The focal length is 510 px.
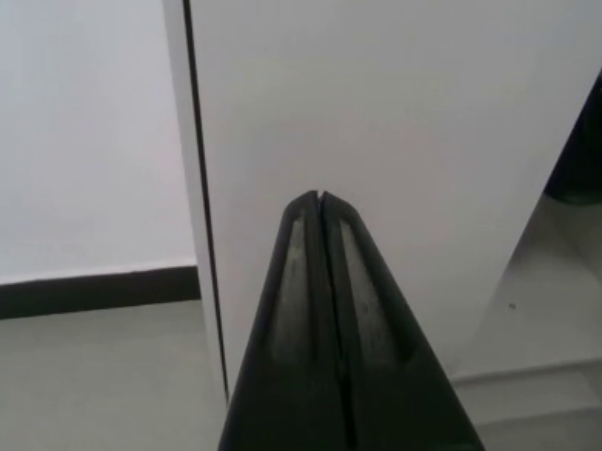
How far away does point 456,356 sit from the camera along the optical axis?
1.543 feet

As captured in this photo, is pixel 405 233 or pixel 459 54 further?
pixel 405 233

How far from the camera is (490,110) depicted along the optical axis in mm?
278

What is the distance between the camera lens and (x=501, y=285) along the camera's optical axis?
607mm

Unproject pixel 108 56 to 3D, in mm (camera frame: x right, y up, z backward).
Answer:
(-181, 159, -469)

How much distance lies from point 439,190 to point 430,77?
3.12 inches

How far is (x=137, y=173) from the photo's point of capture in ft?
1.847

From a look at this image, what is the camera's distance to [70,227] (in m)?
0.594

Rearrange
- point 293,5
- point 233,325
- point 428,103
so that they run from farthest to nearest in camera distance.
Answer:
point 233,325 > point 428,103 > point 293,5

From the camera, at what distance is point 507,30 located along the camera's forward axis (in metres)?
0.247

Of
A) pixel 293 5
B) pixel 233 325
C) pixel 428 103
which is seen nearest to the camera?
pixel 293 5

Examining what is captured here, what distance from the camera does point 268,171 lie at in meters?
0.264

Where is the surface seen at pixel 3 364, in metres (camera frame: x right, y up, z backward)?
(-0.376, -0.175, -0.619)

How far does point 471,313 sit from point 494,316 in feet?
0.579

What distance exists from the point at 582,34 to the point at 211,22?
0.614ft

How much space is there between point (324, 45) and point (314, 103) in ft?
0.094

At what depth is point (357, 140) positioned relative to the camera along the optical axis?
267 millimetres

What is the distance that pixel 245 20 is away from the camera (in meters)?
0.208

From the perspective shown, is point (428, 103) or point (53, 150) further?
point (53, 150)

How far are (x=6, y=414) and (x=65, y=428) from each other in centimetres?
7.4

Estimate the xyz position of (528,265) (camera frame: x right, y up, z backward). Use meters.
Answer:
(0.279, -0.049, -0.632)

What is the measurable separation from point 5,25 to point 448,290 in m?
0.437
